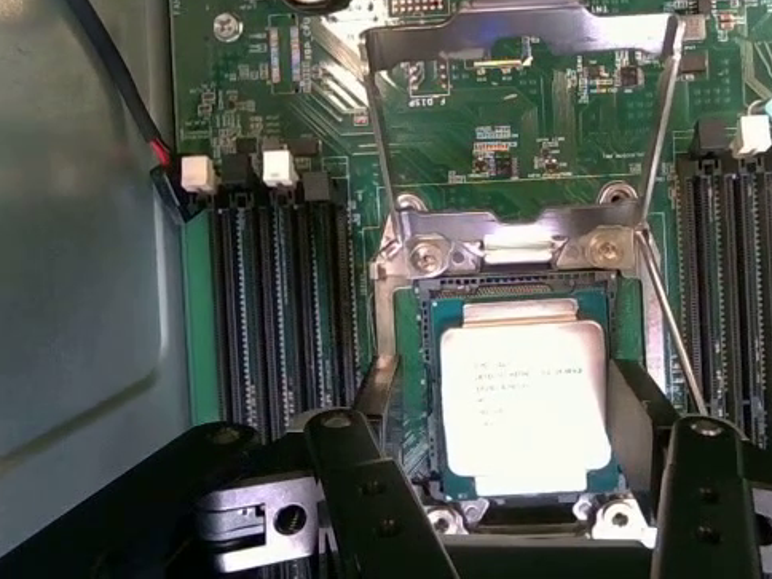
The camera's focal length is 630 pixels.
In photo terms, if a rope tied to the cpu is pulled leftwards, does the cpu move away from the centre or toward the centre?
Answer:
Toward the centre.
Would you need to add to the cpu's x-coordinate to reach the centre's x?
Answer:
No.
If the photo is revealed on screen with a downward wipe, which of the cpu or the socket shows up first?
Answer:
The socket.
